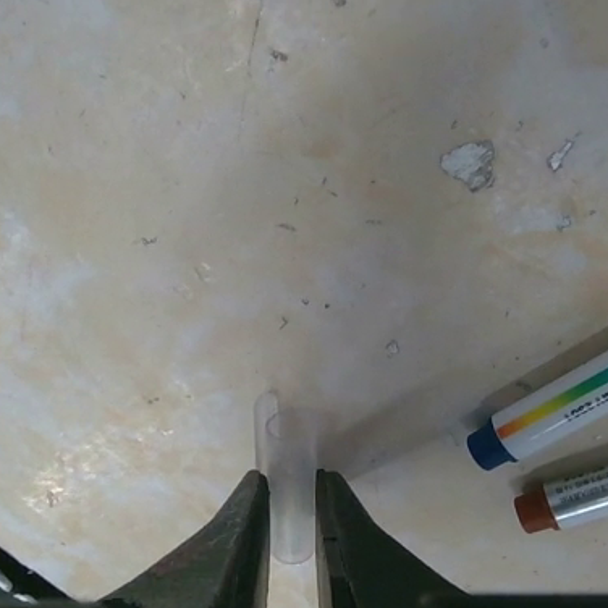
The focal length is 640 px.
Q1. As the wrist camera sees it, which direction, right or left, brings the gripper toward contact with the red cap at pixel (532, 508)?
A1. right

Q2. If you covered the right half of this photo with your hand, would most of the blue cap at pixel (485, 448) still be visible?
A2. no

